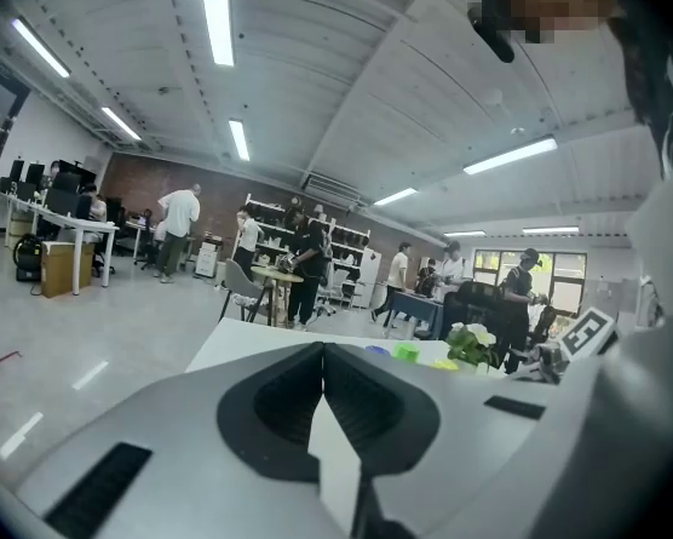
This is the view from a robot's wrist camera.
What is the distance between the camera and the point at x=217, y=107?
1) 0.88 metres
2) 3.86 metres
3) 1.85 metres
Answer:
3
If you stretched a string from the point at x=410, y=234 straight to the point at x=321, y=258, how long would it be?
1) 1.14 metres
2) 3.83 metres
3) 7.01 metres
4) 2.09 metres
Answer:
2
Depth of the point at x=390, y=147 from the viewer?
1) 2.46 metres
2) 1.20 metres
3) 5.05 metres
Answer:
1
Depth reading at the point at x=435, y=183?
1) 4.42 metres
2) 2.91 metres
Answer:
2
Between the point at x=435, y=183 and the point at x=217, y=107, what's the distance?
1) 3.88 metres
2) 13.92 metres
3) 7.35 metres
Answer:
1
